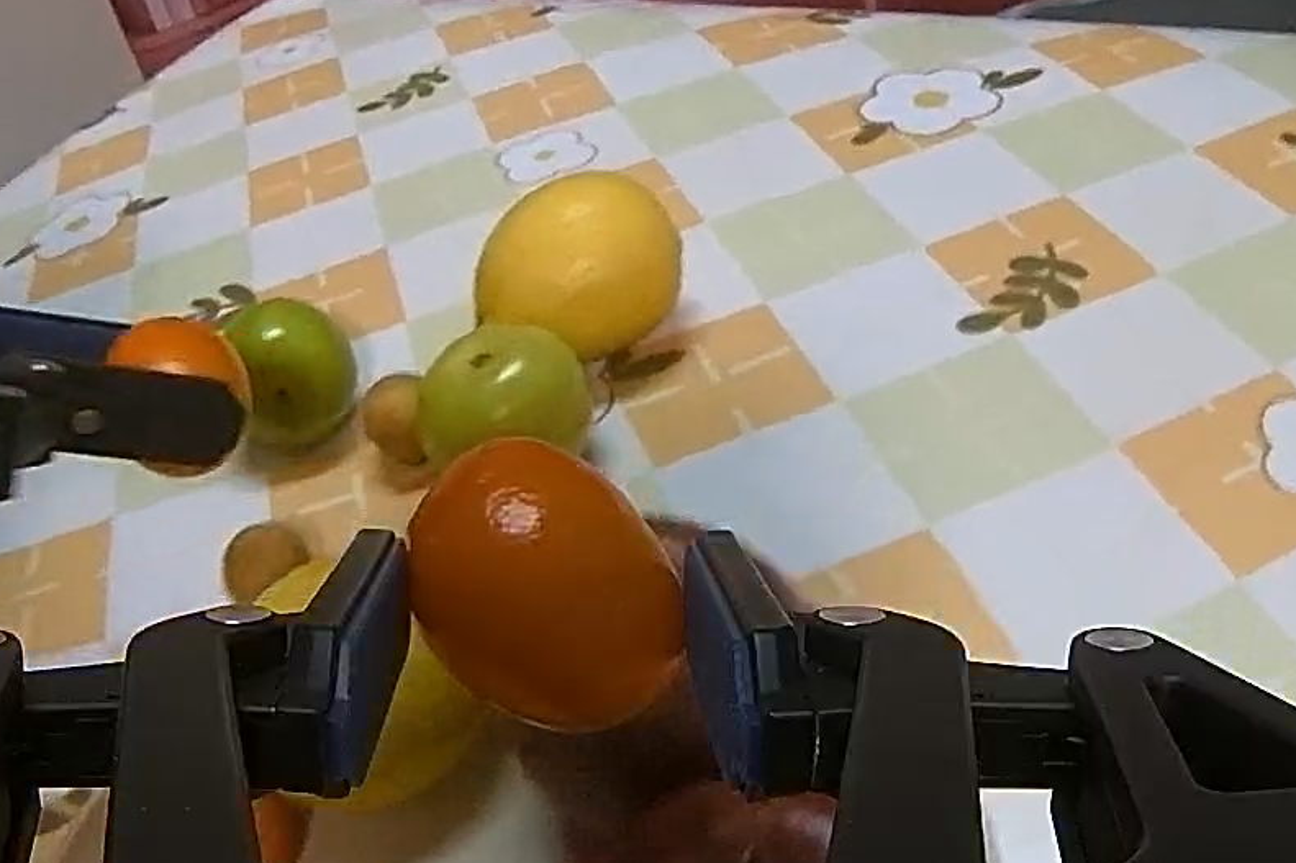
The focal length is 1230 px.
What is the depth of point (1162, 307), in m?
0.324
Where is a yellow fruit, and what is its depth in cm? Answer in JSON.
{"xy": [580, 257], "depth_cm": 35.0}
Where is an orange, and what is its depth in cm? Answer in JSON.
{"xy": [543, 590], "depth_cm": 13.9}
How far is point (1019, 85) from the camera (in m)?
0.448
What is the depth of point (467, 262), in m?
0.444
